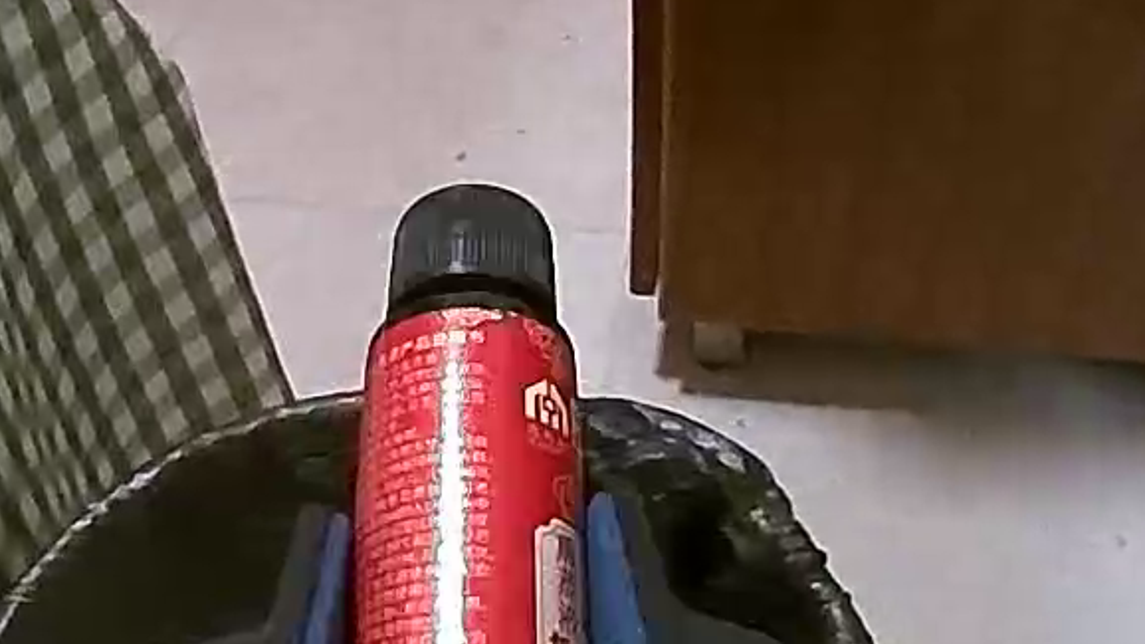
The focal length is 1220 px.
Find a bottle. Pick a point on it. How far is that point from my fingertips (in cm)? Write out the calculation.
Where the fingertips would meet: at (477, 577), depth ≈ 12.9 cm
Bottle: at (464, 514), depth ≈ 11.1 cm
Forward = object depth - fingertip depth = 11.1 - 12.9 = -1.8 cm
Right of the fingertips ≈ -0.1 cm
Down from the fingertips ≈ -1.1 cm
Straight-line distance = √(forward² + right² + down²) = √((-1.8)² + (-0.1)² + (-1.1)²) = 2.1 cm
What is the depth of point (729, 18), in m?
0.717
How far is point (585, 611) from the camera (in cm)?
11.0
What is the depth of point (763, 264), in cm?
84.0
